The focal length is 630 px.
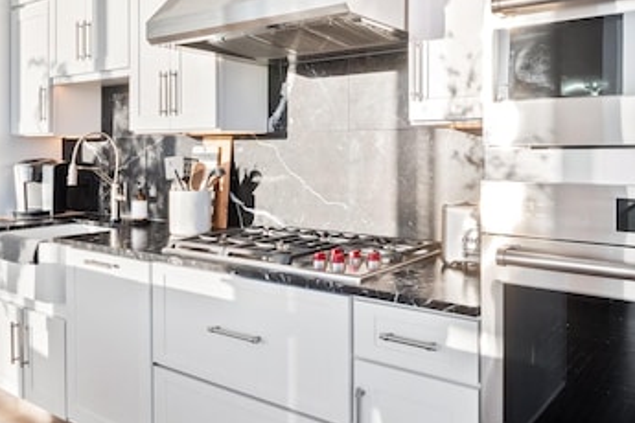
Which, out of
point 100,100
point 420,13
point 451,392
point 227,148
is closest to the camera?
point 451,392

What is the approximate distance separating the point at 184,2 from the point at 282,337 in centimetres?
124

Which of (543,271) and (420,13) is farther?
(420,13)

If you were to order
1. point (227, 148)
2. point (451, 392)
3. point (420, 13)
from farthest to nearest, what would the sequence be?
point (227, 148), point (420, 13), point (451, 392)

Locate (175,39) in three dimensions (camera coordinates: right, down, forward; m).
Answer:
(-0.51, -0.63, 2.30)

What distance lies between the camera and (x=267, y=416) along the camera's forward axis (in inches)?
80.2

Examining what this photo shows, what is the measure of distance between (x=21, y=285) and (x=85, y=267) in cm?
54

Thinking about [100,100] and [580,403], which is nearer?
[580,403]

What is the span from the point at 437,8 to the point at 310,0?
40cm

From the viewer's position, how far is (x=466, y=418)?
159cm

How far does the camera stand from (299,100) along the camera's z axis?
2714 mm

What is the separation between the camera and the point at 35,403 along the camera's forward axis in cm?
307

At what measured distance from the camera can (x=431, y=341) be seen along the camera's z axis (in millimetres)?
1633

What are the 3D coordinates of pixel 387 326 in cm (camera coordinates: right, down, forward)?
(19, 30, 171)

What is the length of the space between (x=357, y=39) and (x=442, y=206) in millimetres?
698

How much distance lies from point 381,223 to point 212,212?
89cm

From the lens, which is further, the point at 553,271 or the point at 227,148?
the point at 227,148

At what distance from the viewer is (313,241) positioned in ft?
7.74

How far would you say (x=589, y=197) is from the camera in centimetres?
134

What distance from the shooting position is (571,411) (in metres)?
1.44

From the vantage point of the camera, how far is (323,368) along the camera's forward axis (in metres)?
1.87

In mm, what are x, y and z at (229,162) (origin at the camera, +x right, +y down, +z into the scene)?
(-404, -235, 3000)

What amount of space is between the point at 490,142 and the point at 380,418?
31.5 inches
